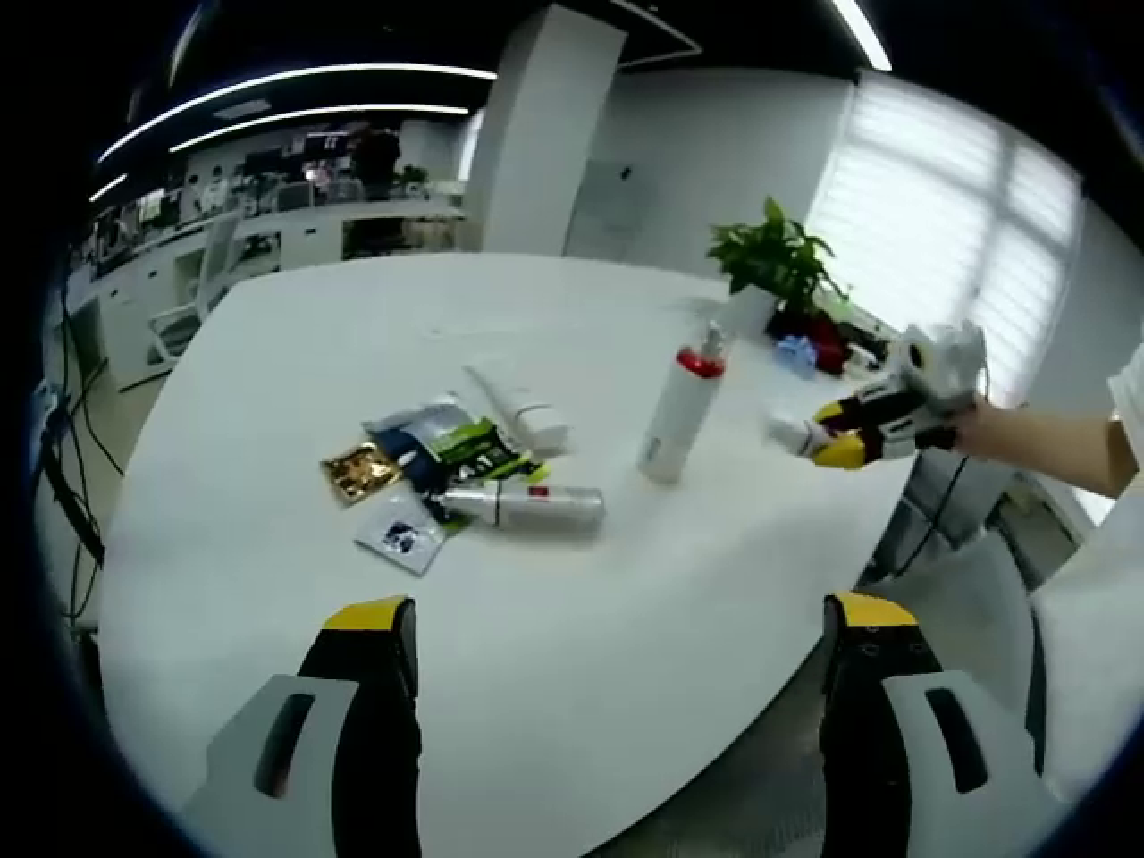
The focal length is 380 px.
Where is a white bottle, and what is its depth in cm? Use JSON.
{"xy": [698, 370], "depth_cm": 30.2}
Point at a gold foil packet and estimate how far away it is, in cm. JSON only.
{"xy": [363, 469], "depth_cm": 27.8}
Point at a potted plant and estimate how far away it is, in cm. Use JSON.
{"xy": [773, 267], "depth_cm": 80.9}
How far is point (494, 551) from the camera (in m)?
0.261
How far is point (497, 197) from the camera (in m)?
2.205
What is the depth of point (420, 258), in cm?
85.8
